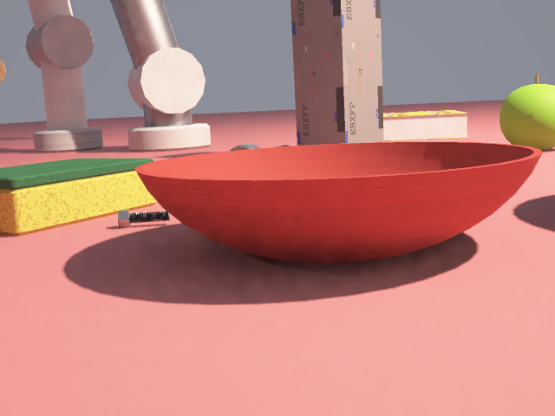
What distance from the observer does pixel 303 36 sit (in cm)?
74.0

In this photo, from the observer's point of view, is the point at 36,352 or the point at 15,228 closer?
the point at 36,352

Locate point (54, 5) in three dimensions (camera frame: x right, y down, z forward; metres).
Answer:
(-0.352, -0.320, 1.070)

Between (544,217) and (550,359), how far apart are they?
186 millimetres

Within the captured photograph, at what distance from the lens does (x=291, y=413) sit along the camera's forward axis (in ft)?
0.443

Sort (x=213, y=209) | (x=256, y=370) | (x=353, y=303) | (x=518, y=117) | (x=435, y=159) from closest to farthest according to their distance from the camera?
(x=256, y=370) < (x=353, y=303) < (x=213, y=209) < (x=435, y=159) < (x=518, y=117)

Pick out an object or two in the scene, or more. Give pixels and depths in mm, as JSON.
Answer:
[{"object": "sponge", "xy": [68, 192], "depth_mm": 374}, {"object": "bolt", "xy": [140, 217], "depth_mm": 358}]

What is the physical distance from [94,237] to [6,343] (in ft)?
0.506

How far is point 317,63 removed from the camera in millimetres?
730

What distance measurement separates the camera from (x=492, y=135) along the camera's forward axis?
95.9 cm

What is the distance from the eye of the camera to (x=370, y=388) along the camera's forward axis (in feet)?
0.475

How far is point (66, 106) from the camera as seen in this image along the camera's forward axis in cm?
109.6

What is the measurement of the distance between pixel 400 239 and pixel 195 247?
0.103 meters

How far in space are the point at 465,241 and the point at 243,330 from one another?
133 millimetres

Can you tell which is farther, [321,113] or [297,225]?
[321,113]

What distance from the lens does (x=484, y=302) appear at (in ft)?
0.658

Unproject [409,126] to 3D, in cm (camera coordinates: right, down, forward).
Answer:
(18.5, -11.3, 94.8)

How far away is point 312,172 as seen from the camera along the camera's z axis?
1.185ft
